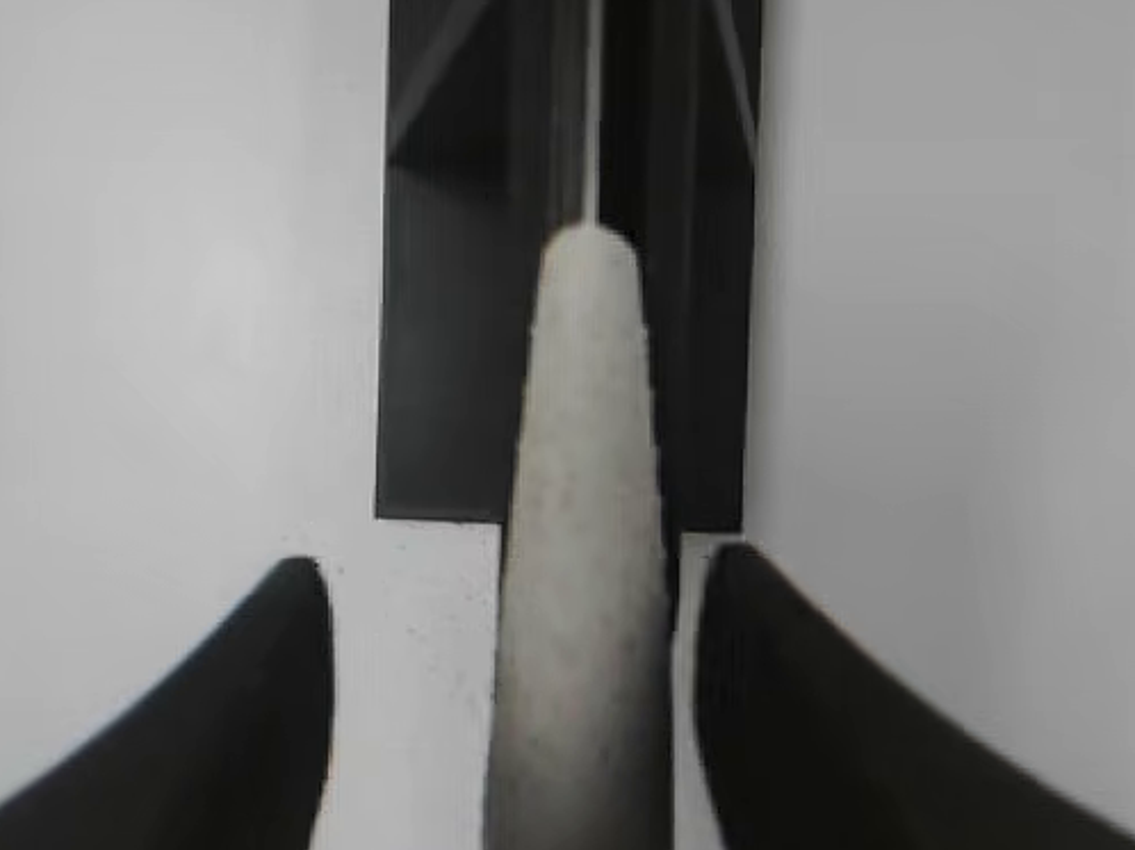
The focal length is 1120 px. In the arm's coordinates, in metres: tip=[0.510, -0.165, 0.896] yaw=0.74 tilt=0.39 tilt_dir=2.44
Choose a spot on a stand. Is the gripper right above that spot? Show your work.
Stand: at (461, 244)
Spot straight below the gripper: (520, 641)
Error right in the image ~ -0.015 m
Error up in the image ~ 0.055 m
Image right, in the arm's axes = (cos(yaw), sin(yaw)) = (cos(0.74), sin(0.74)) = (0.738, 0.674)
Image up, in the arm's axes = (-sin(yaw), cos(yaw)) = (-0.674, 0.738)
Move = error right * image right + error up * image up = -0.015 * (0.738, 0.674) + 0.055 * (-0.674, 0.738) = (-0.048, 0.030) m
Target = tip + move = (0.510, -0.165) + (-0.048, 0.030) = (0.462, -0.135) m
Distance to move = sqrt((-0.048)**2 + 0.030**2) = 0.057 m
Lined up (within 0.02 m)? 0.057 >= 0.02, so no
